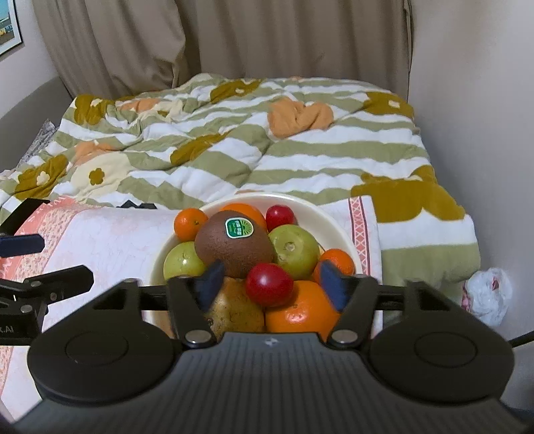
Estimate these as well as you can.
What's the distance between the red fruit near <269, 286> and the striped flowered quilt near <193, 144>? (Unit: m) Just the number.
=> 0.656
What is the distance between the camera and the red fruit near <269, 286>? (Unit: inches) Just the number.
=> 6.3
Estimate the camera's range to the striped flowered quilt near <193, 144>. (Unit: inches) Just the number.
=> 28.5
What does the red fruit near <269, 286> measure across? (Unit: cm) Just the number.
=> 3.3
